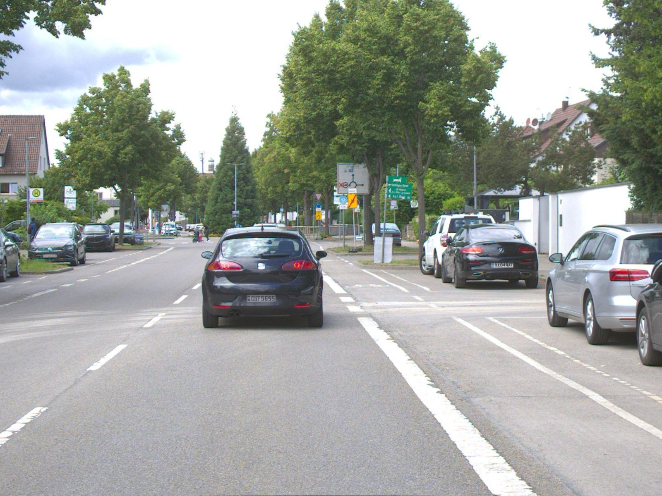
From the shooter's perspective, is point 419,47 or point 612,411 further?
point 419,47

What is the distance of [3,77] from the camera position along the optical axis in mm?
31182

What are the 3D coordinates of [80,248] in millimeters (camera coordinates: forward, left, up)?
(52059, 9198, -13)

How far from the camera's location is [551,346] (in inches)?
689

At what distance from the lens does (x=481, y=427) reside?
1070cm

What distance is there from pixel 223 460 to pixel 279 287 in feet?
32.8

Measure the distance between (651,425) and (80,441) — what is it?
4331 millimetres

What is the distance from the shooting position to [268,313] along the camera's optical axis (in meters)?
19.2

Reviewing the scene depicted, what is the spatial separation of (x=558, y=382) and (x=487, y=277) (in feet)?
55.2

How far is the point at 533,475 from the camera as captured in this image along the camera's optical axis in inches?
342

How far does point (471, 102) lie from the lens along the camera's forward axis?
44.2 m

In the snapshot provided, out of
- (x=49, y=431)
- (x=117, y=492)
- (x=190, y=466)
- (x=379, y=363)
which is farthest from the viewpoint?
(x=379, y=363)

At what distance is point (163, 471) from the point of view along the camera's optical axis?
8791 millimetres

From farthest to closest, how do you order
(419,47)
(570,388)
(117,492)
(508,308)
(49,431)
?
(419,47)
(508,308)
(570,388)
(49,431)
(117,492)

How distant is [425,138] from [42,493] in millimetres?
38529

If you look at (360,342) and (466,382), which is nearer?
(466,382)

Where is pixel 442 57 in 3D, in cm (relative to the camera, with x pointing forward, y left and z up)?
(4617, -362, 617)

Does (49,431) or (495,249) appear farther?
(495,249)

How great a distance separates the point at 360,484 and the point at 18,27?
2486cm

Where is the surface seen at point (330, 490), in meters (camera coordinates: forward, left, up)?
(8.18, 0.00, -1.39)

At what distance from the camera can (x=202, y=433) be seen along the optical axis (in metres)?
10.3

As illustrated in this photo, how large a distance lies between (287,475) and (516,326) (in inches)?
478

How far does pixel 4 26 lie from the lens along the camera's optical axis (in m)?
31.3
